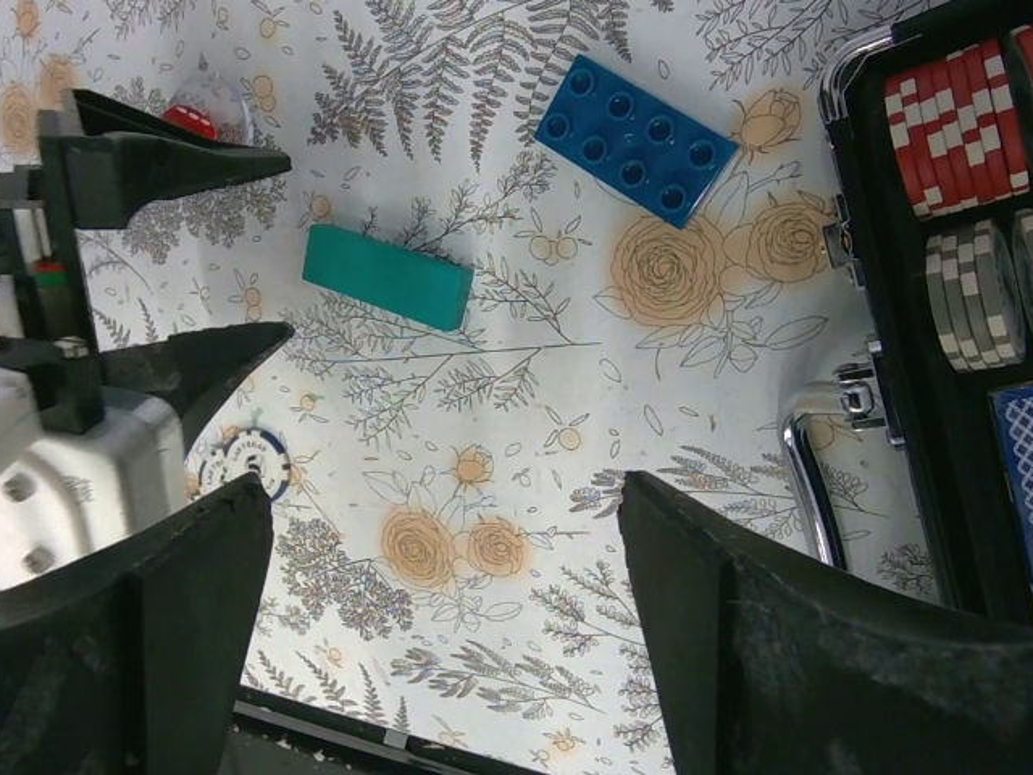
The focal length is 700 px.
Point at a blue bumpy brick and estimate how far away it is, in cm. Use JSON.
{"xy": [610, 128], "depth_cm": 23.9}
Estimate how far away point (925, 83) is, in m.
0.172
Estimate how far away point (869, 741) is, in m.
0.061
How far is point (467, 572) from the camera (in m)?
0.323
